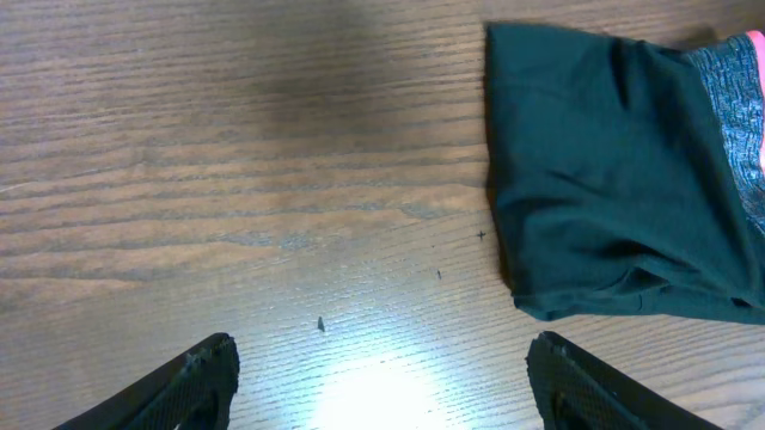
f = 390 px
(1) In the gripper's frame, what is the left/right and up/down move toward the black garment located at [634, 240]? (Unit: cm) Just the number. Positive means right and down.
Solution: (16.3, 5.3)
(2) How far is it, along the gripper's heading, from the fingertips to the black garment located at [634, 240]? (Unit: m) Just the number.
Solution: 0.149
